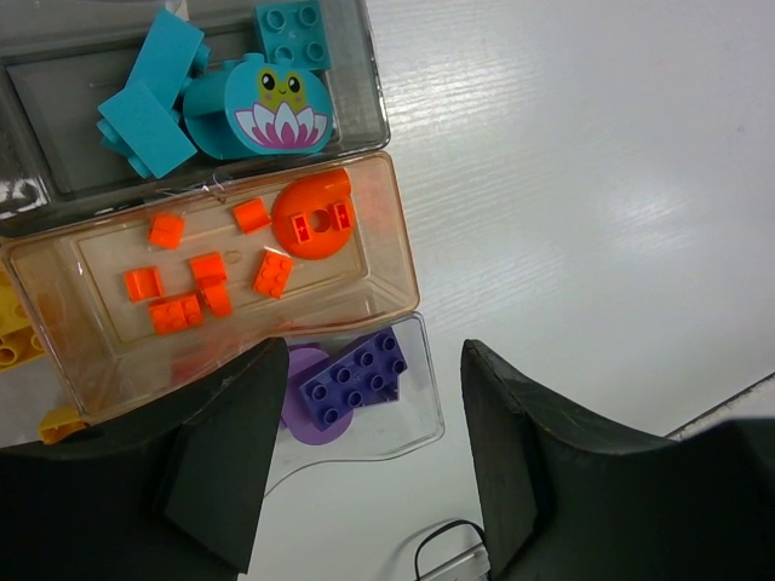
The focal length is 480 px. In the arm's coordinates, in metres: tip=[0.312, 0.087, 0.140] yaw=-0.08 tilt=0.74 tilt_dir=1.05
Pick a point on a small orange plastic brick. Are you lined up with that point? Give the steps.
Small orange plastic brick: pixel (275, 269)
Going straight down, the gripper lands at: (293, 275)
Offset right in the image ≈ -0.013 m
Offset up in the image ≈ 0.006 m
Image right, in the arm's axes = (cos(yaw), sin(yaw)) = (cos(-0.08), sin(-0.08)) = (0.997, -0.080)
Image up, in the arm's axes = (-sin(yaw), cos(yaw)) = (0.080, 0.997)
Move = offset right × image right + offset up × image up = -0.013 × (0.997, -0.080) + 0.006 × (0.080, 0.997) = (-0.012, 0.007) m
Target = tip + move = (0.312, 0.087) + (-0.012, 0.007) = (0.300, 0.094) m
Distance to move = √((-0.012)² + 0.007²) = 0.014 m
Lined up (within 0.02 m)? 0.014 < 0.02, so yes
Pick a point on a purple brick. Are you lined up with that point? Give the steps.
Purple brick: pixel (359, 378)
Going straight down, the gripper lands at: (293, 275)
Offset right in the image ≈ 0.025 m
Offset up in the image ≈ -0.053 m
Image right, in the arm's axes = (cos(yaw), sin(yaw)) = (cos(-0.08), sin(-0.08)) = (0.997, -0.080)
Image up, in the arm's axes = (-sin(yaw), cos(yaw)) = (0.080, 0.997)
Move = offset right × image right + offset up × image up = 0.025 × (0.997, -0.080) + (-0.053) × (0.080, 0.997) = (0.021, -0.055) m
Target = tip + move = (0.312, 0.087) + (0.021, -0.055) = (0.333, 0.032) m
Distance to move = √(0.021² + (-0.055)²) = 0.059 m
Lined up (within 0.02 m)? 0.059 ≥ 0.02, so no
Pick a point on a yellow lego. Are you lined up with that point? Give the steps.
Yellow lego: pixel (61, 423)
Going straight down, the gripper lands at: (293, 275)
Offset right in the image ≈ -0.121 m
Offset up in the image ≈ -0.060 m
Image right, in the arm's axes = (cos(yaw), sin(yaw)) = (cos(-0.08), sin(-0.08)) = (0.997, -0.080)
Image up, in the arm's axes = (-sin(yaw), cos(yaw)) = (0.080, 0.997)
Move = offset right × image right + offset up × image up = -0.121 × (0.997, -0.080) + (-0.060) × (0.080, 0.997) = (-0.125, -0.050) m
Target = tip + move = (0.312, 0.087) + (-0.125, -0.050) = (0.187, 0.037) m
Distance to move = √((-0.125)² + (-0.050)²) = 0.135 m
Lined up (within 0.02 m)? 0.135 ≥ 0.02, so no
